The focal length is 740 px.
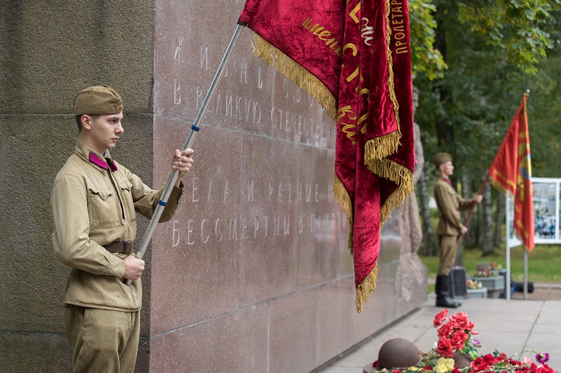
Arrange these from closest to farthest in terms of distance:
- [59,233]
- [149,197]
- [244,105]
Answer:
[59,233] < [149,197] < [244,105]

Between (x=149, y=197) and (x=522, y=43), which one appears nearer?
(x=149, y=197)

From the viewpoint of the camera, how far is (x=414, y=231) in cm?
1176

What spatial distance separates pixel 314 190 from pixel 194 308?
96.3 inches

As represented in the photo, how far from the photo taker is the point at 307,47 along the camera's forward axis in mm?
4301

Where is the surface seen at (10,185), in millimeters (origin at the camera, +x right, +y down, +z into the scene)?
(-1684, -5, 4621)

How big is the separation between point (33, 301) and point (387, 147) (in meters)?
2.34

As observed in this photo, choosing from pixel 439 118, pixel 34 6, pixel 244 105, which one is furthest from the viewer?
pixel 439 118

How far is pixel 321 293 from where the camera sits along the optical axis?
711cm

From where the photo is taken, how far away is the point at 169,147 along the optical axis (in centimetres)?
455

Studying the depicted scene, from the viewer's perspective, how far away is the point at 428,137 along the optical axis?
878 inches

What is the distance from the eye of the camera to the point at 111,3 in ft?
14.7

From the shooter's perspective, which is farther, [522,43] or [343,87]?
[522,43]

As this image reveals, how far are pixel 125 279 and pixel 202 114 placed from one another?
2.80 ft

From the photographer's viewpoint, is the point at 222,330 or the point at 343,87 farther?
the point at 222,330

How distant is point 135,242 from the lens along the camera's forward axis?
452 cm

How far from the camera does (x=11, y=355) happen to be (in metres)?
4.54

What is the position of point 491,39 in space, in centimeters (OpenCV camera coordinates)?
(333, -233, 1167)

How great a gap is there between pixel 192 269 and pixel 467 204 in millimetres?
8023

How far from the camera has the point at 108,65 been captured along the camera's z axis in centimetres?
450

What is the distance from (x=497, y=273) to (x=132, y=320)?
10652 mm

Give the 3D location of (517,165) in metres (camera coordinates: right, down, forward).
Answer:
(3.82, -0.34, 11.95)

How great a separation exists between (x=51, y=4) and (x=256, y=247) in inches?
91.7
